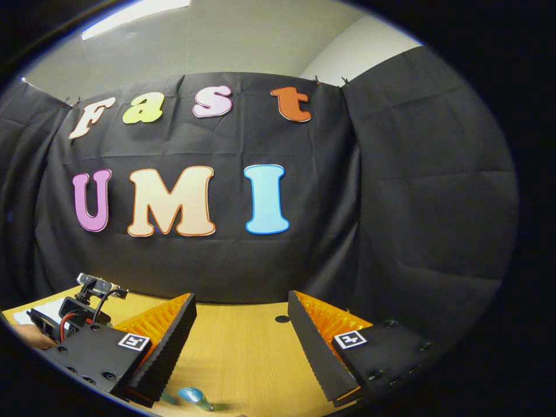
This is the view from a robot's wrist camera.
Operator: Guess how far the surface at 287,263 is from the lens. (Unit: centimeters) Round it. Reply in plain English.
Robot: From where the picture was taken, the surface at 287,263 is about 78 centimeters away.
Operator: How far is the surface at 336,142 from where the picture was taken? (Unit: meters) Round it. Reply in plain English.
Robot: The estimated depth of the surface at 336,142 from the camera is 0.87 meters.
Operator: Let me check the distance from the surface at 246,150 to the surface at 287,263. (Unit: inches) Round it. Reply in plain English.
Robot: The vector from the surface at 246,150 to the surface at 287,263 has a length of 24 inches.
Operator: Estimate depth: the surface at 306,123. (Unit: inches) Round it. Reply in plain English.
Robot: The distance between the lens and the surface at 306,123 is 34 inches.
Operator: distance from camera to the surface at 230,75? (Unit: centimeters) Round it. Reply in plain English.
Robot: From where the picture was taken, the surface at 230,75 is about 82 centimeters away.
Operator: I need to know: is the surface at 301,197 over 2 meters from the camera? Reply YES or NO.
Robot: NO
